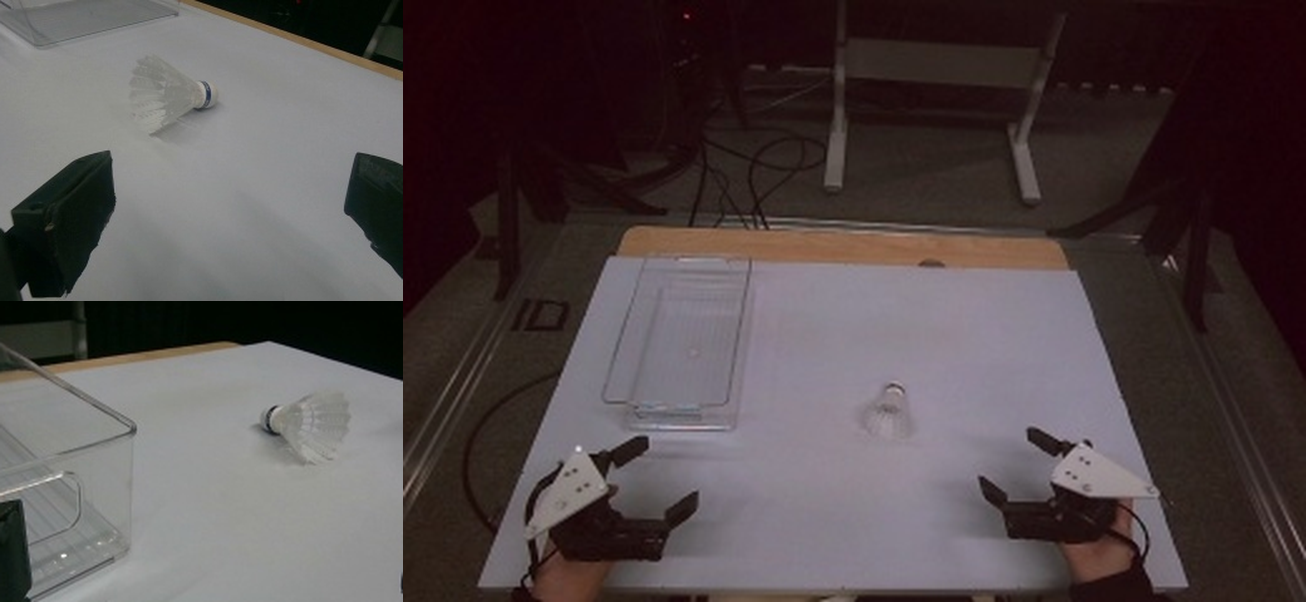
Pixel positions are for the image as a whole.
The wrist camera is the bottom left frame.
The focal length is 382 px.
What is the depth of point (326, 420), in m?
0.332
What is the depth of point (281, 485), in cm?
29.7
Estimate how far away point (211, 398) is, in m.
0.436
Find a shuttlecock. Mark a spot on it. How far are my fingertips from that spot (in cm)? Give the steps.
Where the fingertips would meet: pixel (212, 527), depth ≈ 11.4 cm
Shuttlecock: pixel (307, 424), depth ≈ 33.0 cm
Ahead = object depth - fingertip depth = 33.0 - 11.4 = 21.6 cm
Right of the fingertips ≈ 10.1 cm
Down from the fingertips ≈ -7.6 cm
Total distance = √(ahead² + right² + down²) = √(21.6² + 10.1² + (-7.6)²) = 25.0 cm
